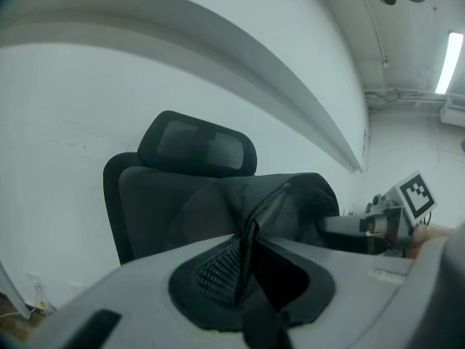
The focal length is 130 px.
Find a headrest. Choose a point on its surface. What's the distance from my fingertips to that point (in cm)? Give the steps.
Where the fingertips would meet: at (249, 233), depth ≈ 11.0 cm
Headrest: at (196, 145), depth ≈ 39.4 cm
Ahead = object depth − fingertip depth = 39.4 − 11.0 = 28.4 cm
Right of the fingertips ≈ -14.4 cm
Down from the fingertips ≈ -14.0 cm
Straight-line distance = √(ahead² + right² + down²) = √(28.4² + (-14.4)² + (-14.0)²) = 34.8 cm
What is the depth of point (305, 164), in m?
0.902
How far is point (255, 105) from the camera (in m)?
0.565
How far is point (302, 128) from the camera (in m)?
0.809
